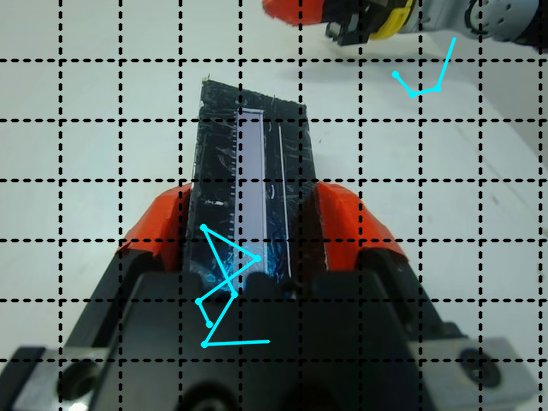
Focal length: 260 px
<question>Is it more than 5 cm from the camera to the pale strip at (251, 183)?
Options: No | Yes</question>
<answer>Yes</answer>
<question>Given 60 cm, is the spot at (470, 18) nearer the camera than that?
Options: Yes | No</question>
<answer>Yes</answer>
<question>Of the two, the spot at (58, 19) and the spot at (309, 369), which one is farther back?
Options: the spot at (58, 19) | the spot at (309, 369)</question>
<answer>the spot at (58, 19)</answer>
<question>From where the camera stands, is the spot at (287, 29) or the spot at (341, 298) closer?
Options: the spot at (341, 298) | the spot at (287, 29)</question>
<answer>the spot at (341, 298)</answer>
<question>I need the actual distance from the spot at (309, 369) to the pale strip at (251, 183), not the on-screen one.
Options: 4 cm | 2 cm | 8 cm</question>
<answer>8 cm</answer>
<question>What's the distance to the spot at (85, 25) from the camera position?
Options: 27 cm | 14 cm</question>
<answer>27 cm</answer>
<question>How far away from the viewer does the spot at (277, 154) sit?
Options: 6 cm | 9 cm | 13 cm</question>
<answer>13 cm</answer>
